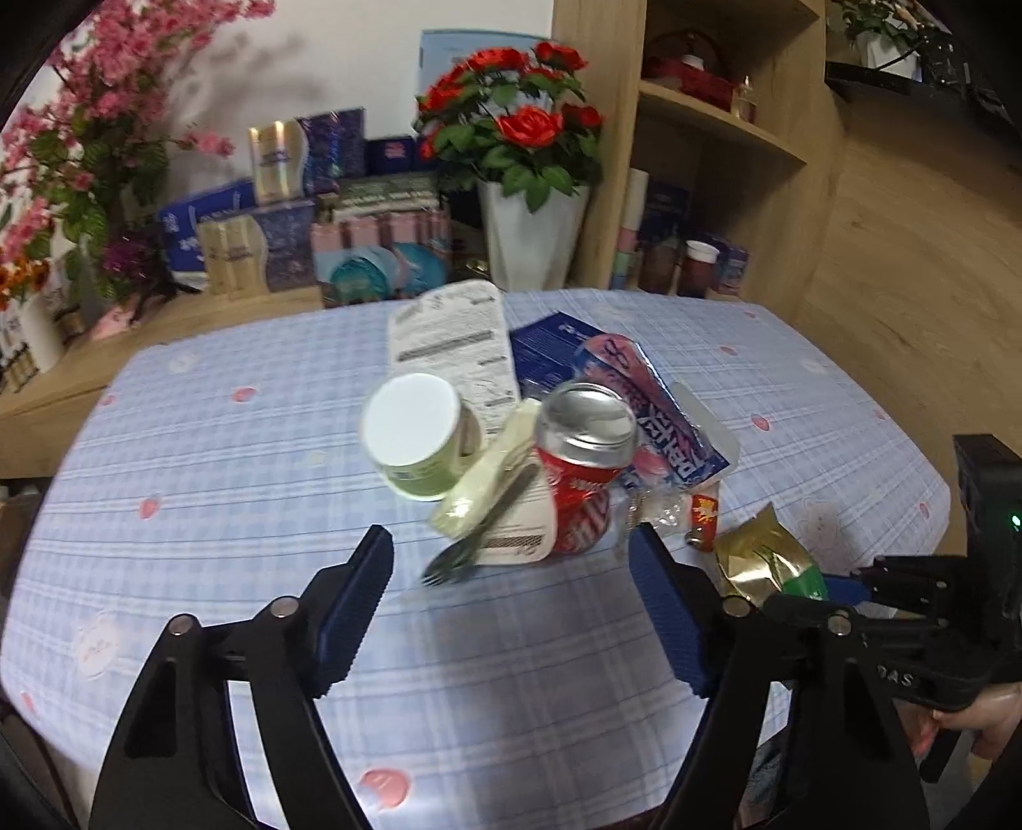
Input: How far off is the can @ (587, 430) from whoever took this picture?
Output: 0.192 m.
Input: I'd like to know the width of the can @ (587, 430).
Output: 0.045 m.
